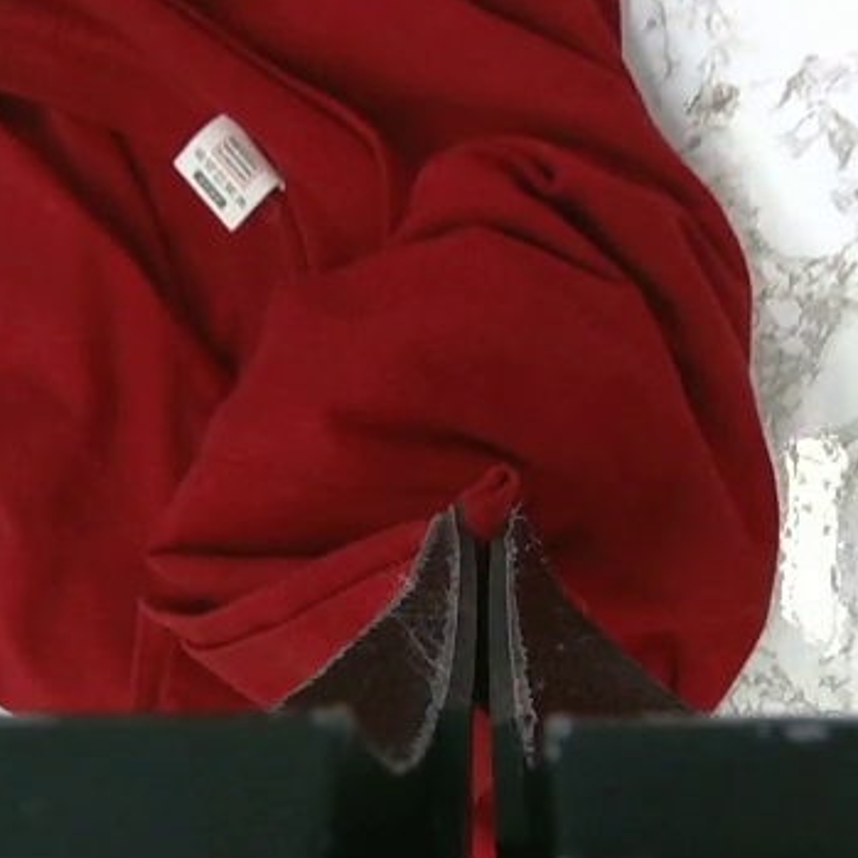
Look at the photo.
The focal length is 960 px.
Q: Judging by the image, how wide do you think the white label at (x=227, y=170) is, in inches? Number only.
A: 1.0
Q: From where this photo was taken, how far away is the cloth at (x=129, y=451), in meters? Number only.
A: 0.259
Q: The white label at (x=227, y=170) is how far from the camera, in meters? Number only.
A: 0.256
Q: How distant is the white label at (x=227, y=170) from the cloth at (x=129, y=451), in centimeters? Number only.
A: 8.0
